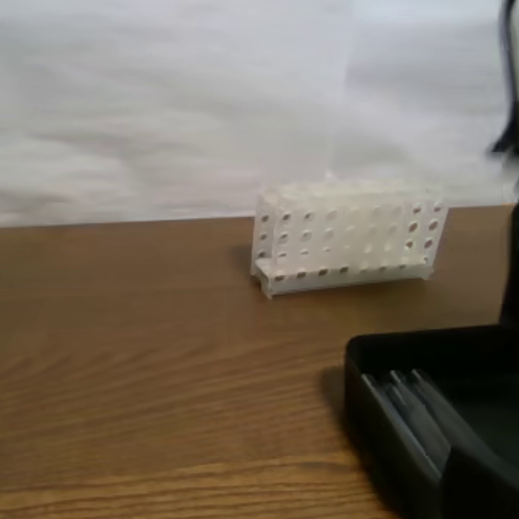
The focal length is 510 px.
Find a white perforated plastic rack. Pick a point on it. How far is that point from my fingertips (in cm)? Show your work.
Where the fingertips would meet: pixel (188, 475), depth ≈ 9.7 cm
White perforated plastic rack: pixel (344, 231), depth ≈ 47.1 cm
Ahead = object depth - fingertip depth = 47.1 - 9.7 = 37.4 cm
Right of the fingertips ≈ 14.3 cm
Down from the fingertips ≈ -8.6 cm
Straight-line distance = sqrt(ahead^2 + right^2 + down^2) = sqrt(37.4^2 + 14.3^2 + (-8.6)^2) = 41.0 cm
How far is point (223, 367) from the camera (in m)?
0.392
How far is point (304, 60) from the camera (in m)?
0.564
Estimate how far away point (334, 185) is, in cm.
48.5
